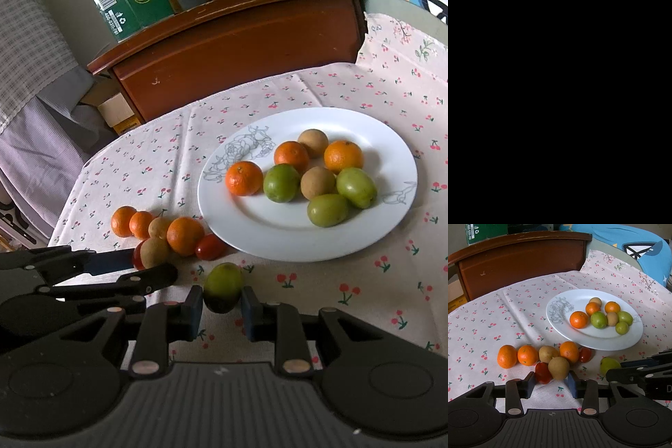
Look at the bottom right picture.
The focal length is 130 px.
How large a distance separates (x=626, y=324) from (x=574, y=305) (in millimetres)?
121

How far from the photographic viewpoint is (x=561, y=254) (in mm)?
380

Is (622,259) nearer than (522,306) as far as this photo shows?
No

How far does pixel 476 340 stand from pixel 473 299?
0.192 m

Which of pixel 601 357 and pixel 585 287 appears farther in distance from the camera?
pixel 585 287

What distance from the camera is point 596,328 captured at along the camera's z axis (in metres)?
0.218

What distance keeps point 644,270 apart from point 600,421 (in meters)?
0.391

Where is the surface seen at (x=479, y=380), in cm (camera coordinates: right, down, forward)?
(-11.5, 6.3, 15.2)

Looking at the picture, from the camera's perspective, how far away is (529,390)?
0.337 ft

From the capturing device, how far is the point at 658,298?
10.94 inches

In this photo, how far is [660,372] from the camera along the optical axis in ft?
0.237

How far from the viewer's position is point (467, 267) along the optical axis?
244mm

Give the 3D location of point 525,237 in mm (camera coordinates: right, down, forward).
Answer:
(-89, -277, 271)

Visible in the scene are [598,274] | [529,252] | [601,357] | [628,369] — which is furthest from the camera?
[598,274]

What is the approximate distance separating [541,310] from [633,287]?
0.293 meters

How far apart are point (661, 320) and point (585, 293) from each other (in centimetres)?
22.0

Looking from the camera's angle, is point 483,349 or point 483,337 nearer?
point 483,349

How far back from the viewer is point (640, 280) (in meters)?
0.304

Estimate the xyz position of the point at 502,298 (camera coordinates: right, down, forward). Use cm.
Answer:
(-15.0, -10.1, 30.5)

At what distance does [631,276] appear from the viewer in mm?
323

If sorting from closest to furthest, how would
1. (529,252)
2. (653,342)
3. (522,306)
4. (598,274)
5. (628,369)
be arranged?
(628,369)
(653,342)
(522,306)
(529,252)
(598,274)

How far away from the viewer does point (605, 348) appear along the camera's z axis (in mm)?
181

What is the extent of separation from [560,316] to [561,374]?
0.123 m
